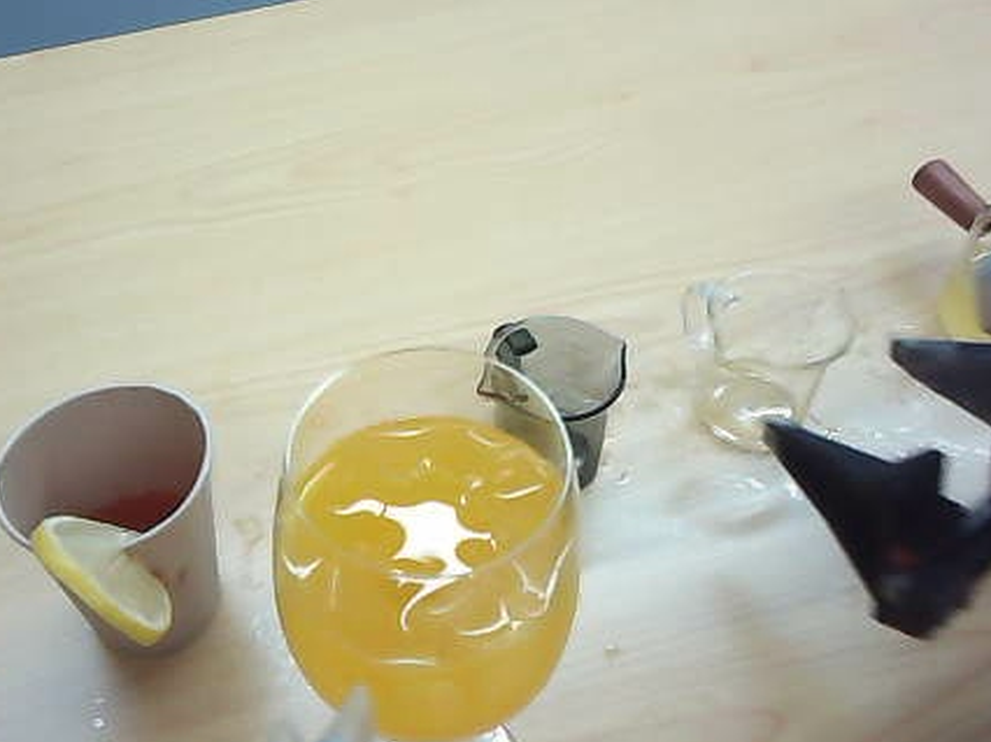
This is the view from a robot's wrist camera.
**Is the juice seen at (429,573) thinner than 20cm across? Return a boolean.**
True

**Ignoring horizontal offset, is the juice down or up from the cup in the frame?**
Down.

**Depth from the camera, the juice as reference: is the cup closer or farther?**
Farther.

**The juice is fixed in place; which horizontal direction should the cup be shifted to reach it?**
Left.

